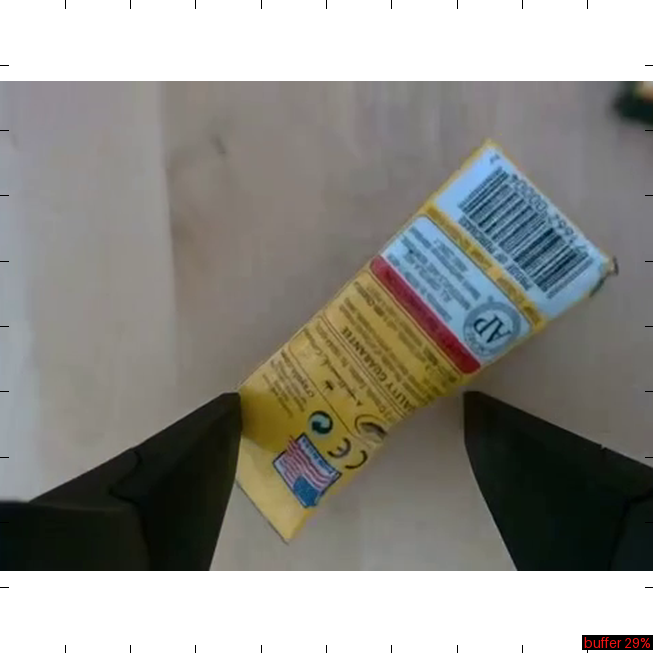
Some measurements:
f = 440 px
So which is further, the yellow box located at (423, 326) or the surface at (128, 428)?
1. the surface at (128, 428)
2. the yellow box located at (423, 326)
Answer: 1.
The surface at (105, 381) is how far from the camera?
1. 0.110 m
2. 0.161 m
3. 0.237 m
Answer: 1.
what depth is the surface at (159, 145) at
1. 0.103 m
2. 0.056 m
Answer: 1.
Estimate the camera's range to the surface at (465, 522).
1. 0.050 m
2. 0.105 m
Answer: 2.
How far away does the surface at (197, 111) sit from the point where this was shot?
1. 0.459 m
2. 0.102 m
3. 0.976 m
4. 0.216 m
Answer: 2.
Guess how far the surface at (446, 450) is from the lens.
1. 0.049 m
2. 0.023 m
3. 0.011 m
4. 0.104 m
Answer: 4.
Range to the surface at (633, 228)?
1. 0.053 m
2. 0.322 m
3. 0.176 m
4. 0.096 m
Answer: 4.
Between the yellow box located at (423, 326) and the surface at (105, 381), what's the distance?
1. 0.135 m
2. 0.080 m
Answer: 2.
